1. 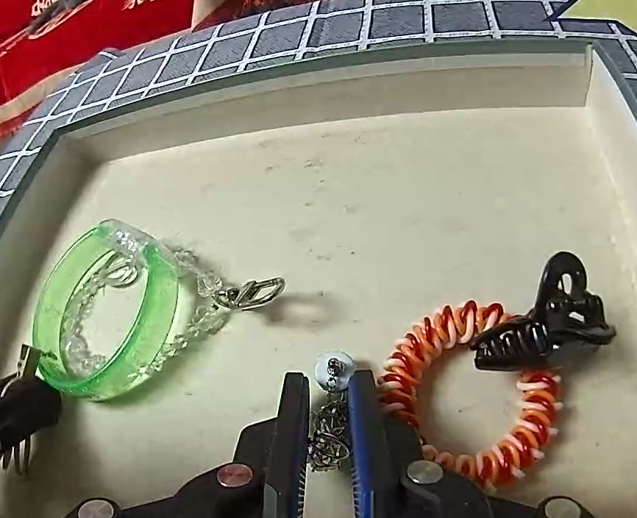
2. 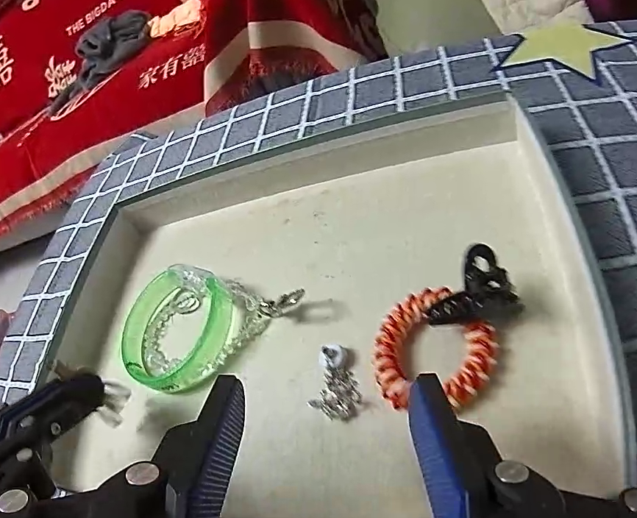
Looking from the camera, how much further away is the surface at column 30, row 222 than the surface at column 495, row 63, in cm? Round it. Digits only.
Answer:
105
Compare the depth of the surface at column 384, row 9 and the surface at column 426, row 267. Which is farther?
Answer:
surface at column 384, row 9
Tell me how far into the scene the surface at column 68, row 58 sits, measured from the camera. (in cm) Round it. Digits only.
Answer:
144
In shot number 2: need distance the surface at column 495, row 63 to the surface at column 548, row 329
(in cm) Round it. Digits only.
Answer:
23
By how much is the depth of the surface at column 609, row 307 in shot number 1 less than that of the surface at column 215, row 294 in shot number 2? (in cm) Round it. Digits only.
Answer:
11
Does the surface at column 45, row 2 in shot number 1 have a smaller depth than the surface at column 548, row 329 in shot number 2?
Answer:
no
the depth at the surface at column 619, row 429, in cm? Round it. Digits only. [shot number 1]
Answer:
10
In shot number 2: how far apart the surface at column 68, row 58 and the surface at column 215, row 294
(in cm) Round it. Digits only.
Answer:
173
